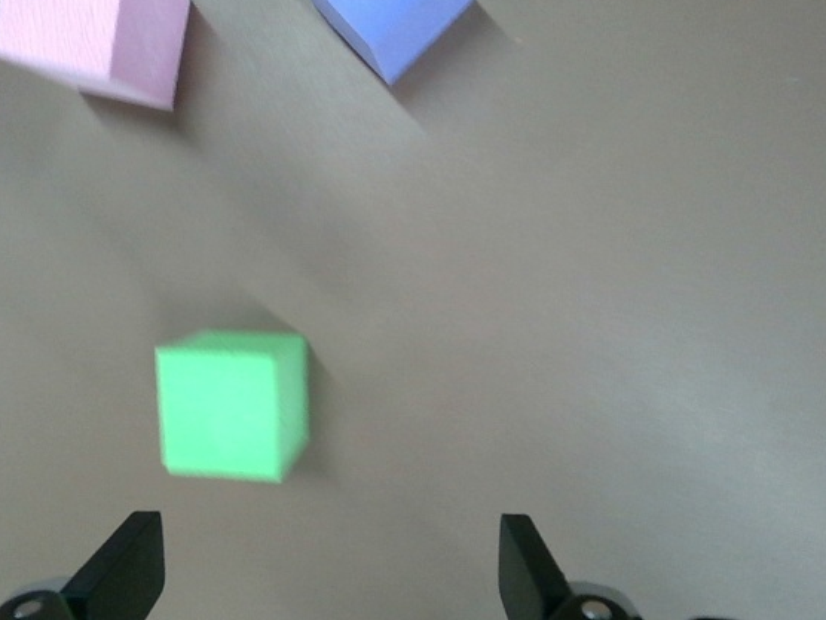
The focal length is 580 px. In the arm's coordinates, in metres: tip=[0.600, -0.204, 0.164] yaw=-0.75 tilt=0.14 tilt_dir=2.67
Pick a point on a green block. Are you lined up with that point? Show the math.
Green block: at (231, 406)
Going straight down, the gripper lands at: (388, 400)
Gap right in the image ≈ -0.071 m
Gap up in the image ≈ 0.010 m
Image right, in the arm's axes = (cos(yaw), sin(yaw)) = (cos(-0.75), sin(-0.75)) = (0.732, -0.682)
Image up, in the arm's axes = (-sin(yaw), cos(yaw)) = (0.682, 0.732)
Move = gap right × image right + gap up × image up = -0.071 × (0.732, -0.682) + 0.010 × (0.682, 0.732) = (-0.045, 0.056) m
Target = tip + move = (0.600, -0.204) + (-0.045, 0.056) = (0.555, -0.148) m
Length of the move = √((-0.045)² + 0.056²) = 0.072 m
Lined up (within 0.02 m)? 0.072 ≥ 0.02, so no
